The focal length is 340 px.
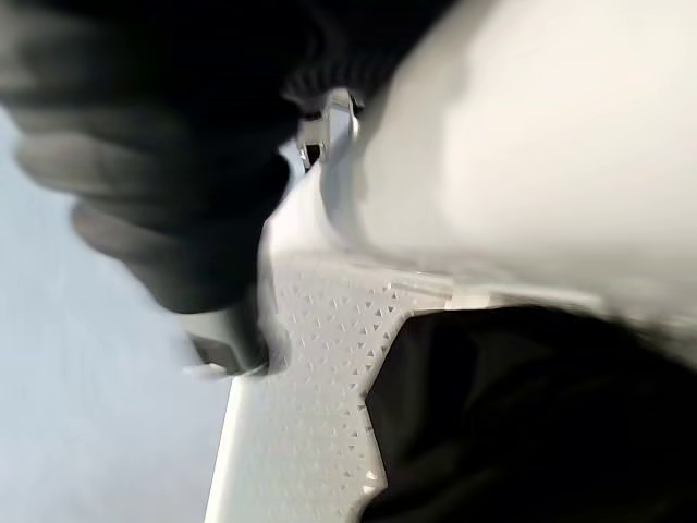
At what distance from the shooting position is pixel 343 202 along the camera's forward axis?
0.100m

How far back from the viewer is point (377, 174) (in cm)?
8.0

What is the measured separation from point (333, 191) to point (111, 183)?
0.197ft

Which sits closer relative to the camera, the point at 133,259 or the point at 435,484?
the point at 133,259

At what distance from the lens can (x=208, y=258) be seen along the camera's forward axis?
0.065 metres

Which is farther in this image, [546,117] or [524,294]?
[524,294]

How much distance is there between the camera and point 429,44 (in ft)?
0.176

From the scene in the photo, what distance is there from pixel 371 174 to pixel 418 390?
88mm

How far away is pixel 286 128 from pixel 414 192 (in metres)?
0.030

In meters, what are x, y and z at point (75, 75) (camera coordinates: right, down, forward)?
(-0.028, -0.022, 0.037)

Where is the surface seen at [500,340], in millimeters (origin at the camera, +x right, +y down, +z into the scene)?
(63, 24, 128)

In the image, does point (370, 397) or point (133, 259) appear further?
point (370, 397)

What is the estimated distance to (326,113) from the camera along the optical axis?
0.106m

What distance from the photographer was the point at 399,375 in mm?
140

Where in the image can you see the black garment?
(522, 414)

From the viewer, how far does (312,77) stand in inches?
2.48

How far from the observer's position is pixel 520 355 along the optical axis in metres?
0.124

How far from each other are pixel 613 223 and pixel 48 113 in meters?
0.070
